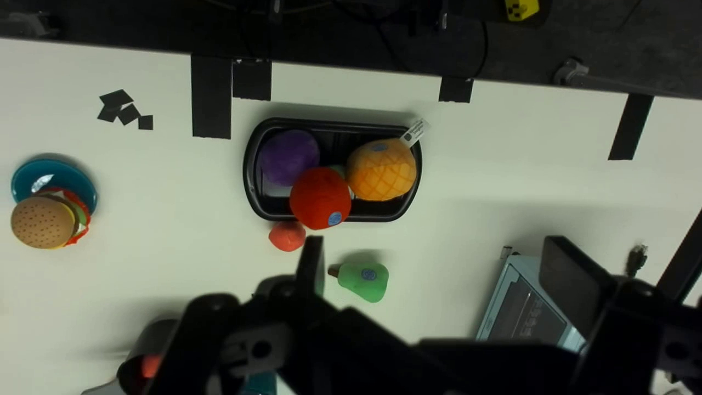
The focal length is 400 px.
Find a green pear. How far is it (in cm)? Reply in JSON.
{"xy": [367, 281], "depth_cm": 64.1}
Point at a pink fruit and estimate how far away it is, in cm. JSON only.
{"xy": [288, 236], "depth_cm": 58.7}
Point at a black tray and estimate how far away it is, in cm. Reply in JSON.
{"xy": [395, 213], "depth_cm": 63.0}
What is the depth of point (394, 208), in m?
0.631
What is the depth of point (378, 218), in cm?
62.6
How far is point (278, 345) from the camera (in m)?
0.116
